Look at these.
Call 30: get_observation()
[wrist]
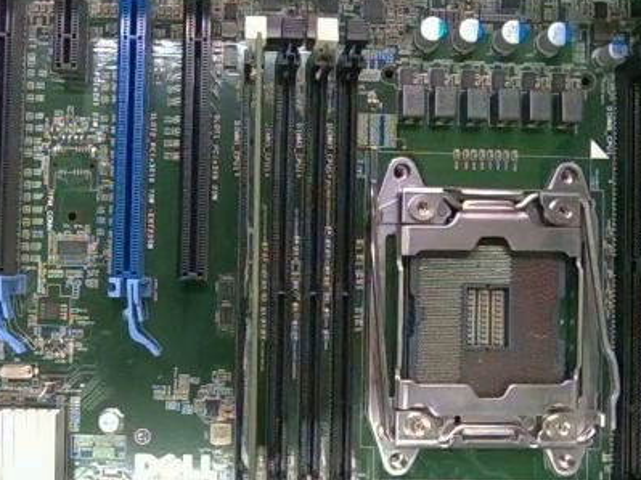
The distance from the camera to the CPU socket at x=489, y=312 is 21.3cm.
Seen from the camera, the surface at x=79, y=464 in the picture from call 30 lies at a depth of 19.3cm.
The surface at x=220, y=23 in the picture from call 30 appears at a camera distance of 20.9cm.
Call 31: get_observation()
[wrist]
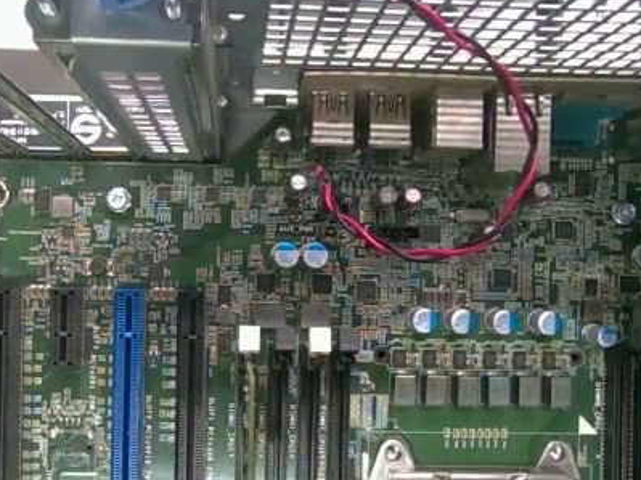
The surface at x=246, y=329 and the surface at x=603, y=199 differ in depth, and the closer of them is the surface at x=246, y=329.
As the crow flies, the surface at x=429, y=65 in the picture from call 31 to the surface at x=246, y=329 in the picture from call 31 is 9.2cm.
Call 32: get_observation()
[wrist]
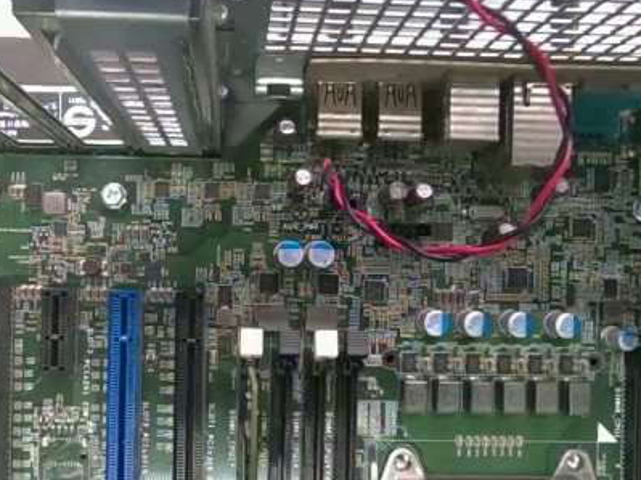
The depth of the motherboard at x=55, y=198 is 19.2cm.
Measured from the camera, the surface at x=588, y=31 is 15.6cm away.
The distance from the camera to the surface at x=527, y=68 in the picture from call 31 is 18.3cm.
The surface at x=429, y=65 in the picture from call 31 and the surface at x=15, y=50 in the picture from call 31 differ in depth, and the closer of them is the surface at x=15, y=50 in the picture from call 31.
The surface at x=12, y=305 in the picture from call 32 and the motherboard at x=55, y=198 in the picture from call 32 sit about 3.6cm from each other.
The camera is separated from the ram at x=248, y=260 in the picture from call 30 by 20.1cm.
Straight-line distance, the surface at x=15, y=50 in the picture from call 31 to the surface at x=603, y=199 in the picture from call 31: 19.3cm.
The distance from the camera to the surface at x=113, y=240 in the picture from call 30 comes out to 19.3cm.
